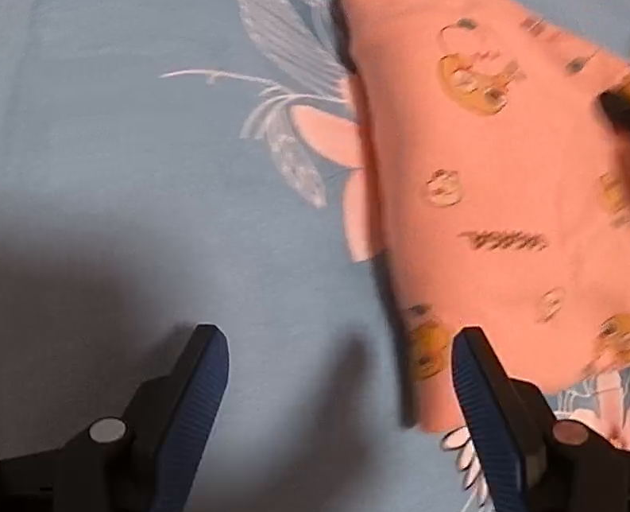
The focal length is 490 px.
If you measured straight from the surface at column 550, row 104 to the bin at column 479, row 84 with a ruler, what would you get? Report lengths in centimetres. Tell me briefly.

This photo doesn't show any bin.

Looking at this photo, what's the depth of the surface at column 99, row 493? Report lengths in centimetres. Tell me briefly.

Seen from the camera, the surface at column 99, row 493 lies at a depth of 6.4cm.

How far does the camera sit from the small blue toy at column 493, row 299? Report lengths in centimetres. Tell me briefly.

I can't find the small blue toy in this picture.

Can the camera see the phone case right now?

No

